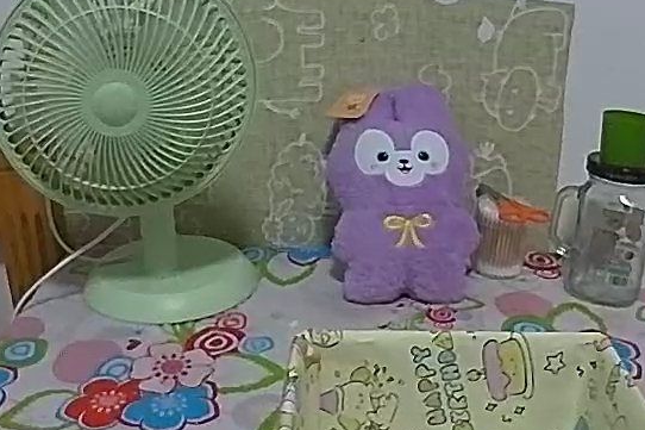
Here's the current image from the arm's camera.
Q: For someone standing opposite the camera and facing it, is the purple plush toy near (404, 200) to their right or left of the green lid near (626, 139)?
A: right
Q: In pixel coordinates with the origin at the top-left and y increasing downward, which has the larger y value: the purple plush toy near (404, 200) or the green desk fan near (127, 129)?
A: the purple plush toy
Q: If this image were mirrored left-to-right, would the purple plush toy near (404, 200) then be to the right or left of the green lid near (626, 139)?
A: right
